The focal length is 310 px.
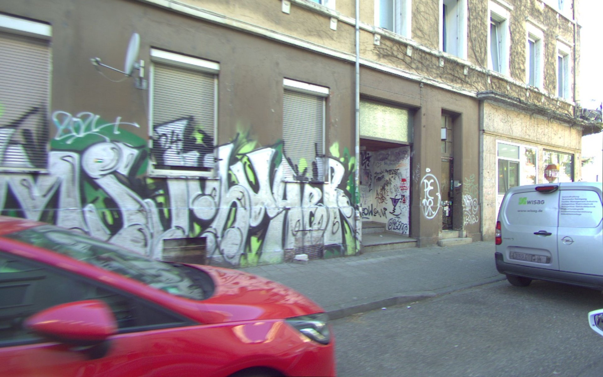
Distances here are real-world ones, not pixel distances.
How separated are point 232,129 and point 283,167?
1321mm

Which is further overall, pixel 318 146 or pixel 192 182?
pixel 318 146

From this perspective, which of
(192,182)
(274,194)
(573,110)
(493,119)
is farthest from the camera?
(573,110)

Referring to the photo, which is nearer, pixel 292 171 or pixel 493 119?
pixel 292 171

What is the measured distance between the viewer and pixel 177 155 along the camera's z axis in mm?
5490

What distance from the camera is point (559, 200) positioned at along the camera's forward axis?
4.74 m

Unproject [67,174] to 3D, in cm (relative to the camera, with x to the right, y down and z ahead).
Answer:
(-347, -23, 454)

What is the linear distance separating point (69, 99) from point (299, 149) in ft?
13.2

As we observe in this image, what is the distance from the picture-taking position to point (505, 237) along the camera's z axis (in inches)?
209

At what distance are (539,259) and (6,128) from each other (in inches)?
321

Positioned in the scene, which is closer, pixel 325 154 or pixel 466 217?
pixel 325 154

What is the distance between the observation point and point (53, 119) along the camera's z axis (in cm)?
445

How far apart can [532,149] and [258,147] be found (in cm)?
1104

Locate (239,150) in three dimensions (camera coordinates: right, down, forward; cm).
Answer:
(-122, -75, 589)

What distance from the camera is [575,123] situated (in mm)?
13222

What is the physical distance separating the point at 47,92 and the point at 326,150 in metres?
4.93

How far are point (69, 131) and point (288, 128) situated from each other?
380 centimetres

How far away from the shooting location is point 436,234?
28.7ft

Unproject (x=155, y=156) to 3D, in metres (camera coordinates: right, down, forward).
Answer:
(-2.55, -0.56, 5.33)

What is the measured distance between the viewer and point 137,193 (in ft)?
16.4

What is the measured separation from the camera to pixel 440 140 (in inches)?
429

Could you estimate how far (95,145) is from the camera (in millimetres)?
4728

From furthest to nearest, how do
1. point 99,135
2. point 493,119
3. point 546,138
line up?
point 546,138, point 493,119, point 99,135
